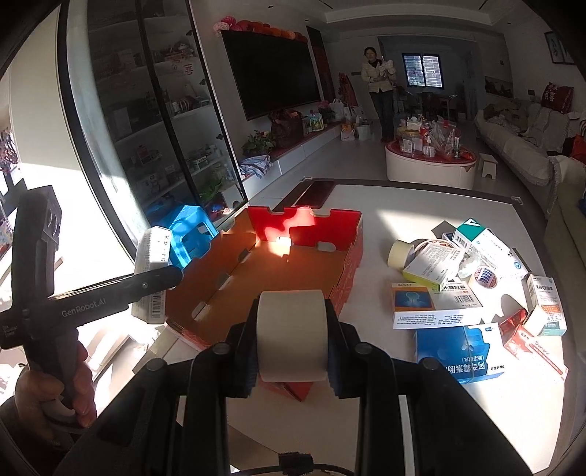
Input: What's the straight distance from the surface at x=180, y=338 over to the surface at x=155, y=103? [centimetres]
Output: It's about 144.5 centimeters.
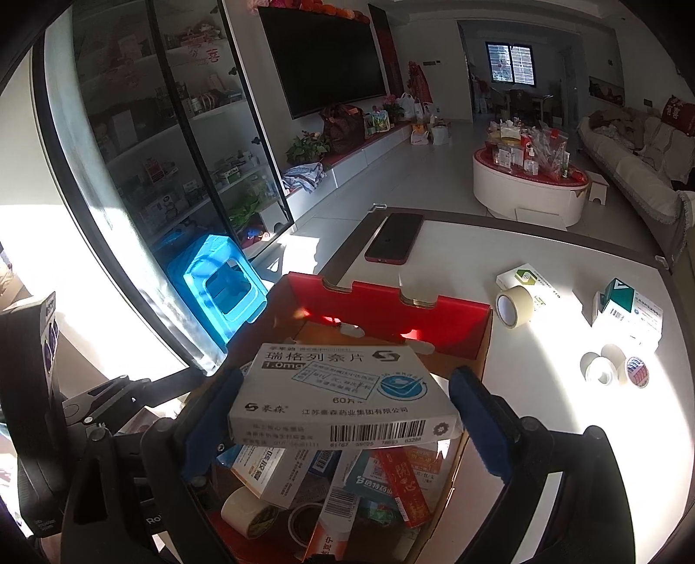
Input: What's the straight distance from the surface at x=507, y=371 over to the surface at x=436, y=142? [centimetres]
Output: It's about 334.8 centimeters.
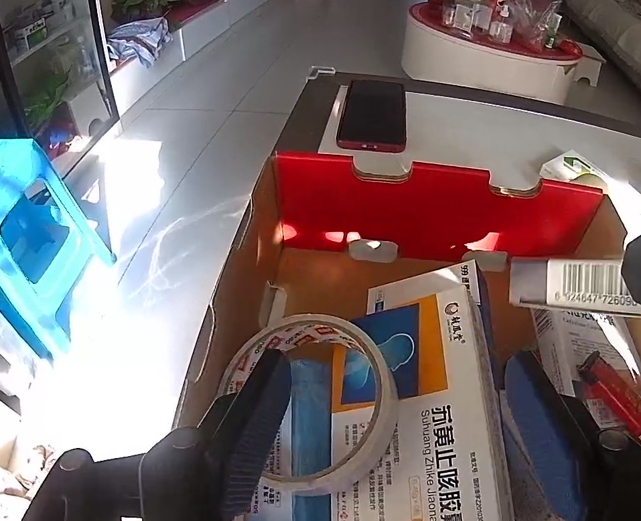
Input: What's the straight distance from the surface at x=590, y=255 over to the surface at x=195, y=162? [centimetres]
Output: It's about 122.9 centimeters.
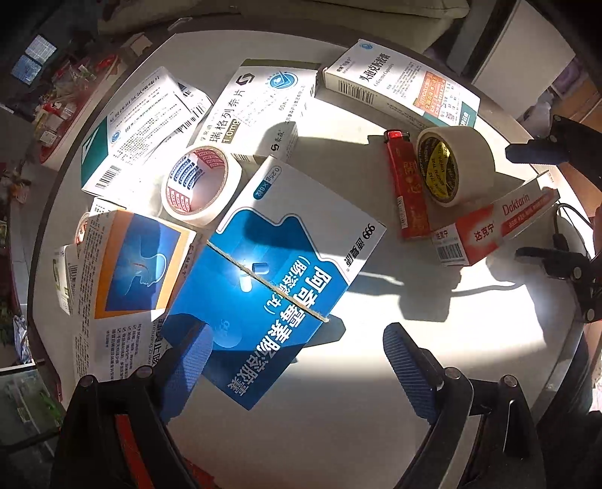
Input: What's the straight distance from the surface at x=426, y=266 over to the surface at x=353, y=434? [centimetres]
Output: It's about 13.1 centimeters.
